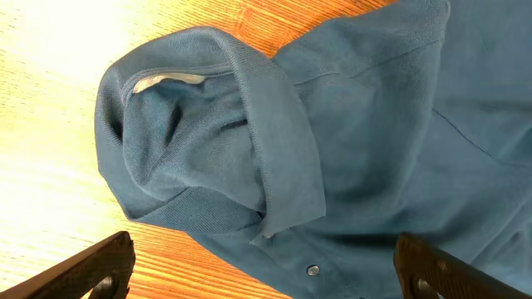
distance camera the blue garment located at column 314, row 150
I need it in mm.

221 millimeters.

hmm, the blue garment... left of my hand or right?

Right.

